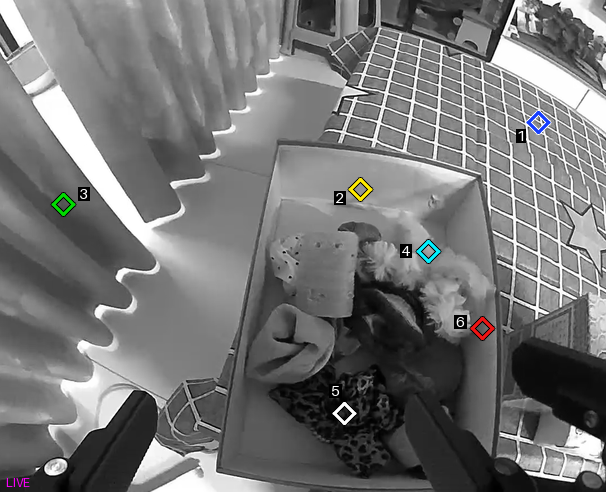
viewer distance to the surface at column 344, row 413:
25.1 centimetres
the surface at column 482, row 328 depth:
25.6 centimetres
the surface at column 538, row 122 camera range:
50.1 centimetres
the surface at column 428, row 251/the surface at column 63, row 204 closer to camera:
the surface at column 428, row 251
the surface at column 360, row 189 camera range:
35.9 centimetres
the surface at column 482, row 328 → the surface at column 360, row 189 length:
18.6 centimetres
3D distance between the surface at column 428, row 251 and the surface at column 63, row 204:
67.2 centimetres
